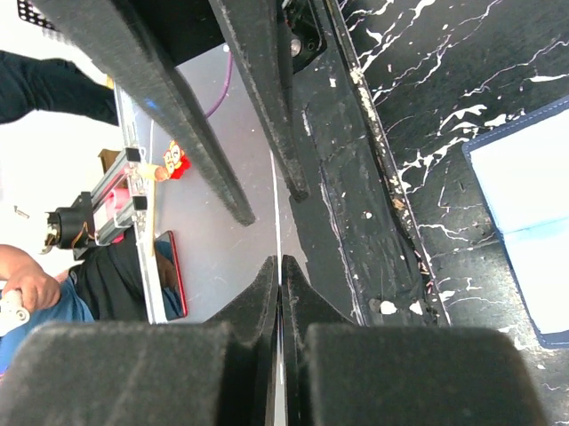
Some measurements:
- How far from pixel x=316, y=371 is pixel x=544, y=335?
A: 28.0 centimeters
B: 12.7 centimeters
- A
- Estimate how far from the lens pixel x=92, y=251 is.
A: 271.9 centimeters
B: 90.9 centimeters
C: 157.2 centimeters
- B
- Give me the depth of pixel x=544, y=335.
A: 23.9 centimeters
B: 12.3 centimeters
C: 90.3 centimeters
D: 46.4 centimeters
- A
